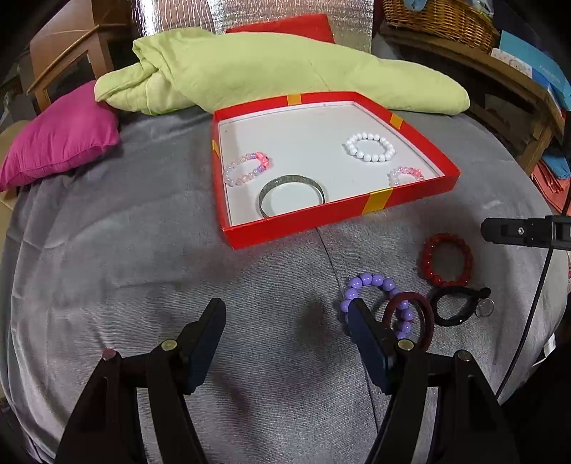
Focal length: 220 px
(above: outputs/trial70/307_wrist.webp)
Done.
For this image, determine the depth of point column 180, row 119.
354mm
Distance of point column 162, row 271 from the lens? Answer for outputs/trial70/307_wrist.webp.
171mm
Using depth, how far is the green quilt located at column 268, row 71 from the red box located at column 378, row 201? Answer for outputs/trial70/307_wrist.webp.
308mm
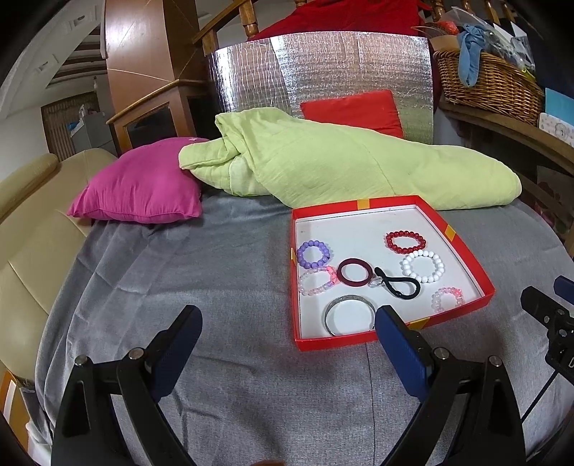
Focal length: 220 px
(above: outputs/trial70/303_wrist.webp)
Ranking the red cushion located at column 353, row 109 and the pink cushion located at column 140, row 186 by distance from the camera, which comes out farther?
the red cushion
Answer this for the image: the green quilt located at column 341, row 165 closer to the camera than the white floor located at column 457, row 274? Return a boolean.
false
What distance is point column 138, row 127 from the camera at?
715mm
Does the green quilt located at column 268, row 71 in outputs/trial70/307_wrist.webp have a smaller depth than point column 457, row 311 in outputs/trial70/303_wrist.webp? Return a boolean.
false
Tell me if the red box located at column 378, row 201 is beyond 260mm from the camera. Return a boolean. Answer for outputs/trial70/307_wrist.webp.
false
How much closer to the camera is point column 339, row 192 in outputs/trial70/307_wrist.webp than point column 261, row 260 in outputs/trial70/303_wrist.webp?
152mm
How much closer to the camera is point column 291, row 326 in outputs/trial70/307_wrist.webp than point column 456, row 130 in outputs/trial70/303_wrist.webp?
609mm
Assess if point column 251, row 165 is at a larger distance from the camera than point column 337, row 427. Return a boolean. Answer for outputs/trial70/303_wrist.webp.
true
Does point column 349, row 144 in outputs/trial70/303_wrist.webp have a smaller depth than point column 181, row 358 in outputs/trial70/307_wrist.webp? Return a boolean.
false
